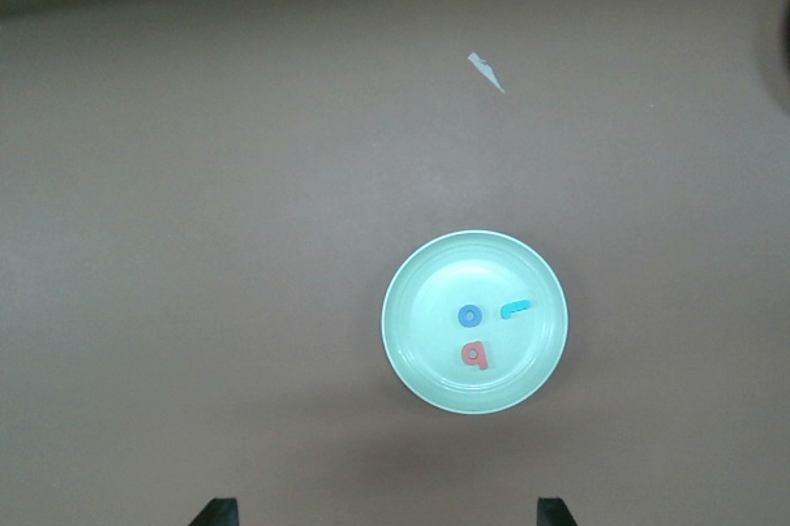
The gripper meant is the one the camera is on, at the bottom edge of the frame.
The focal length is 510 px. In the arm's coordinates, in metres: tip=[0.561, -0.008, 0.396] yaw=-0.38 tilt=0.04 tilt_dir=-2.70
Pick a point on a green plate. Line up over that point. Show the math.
Green plate: pixel (417, 332)
Where the gripper would land: (422, 331)
Offset right in the picture ≈ -0.006 m
Offset up in the picture ≈ -0.001 m
Picture right, in the arm's axes = (cos(yaw), sin(yaw)) = (cos(-0.38), sin(-0.38)) = (0.929, -0.371)
Picture up, in the arm's axes = (-sin(yaw), cos(yaw)) = (0.371, 0.929)
Move = offset right · picture right + offset up · picture up = -0.006 · (0.929, -0.371) + (-0.001) · (0.371, 0.929) = (-0.006, 0.001) m
New position = tip + move = (0.561, -0.008) + (-0.006, 0.001) = (0.555, -0.007) m
Distance to move = √((-0.006)² + 0.001²) = 0.006 m
Already lined up (within 0.02 m)? 0.006 < 0.02, so yes
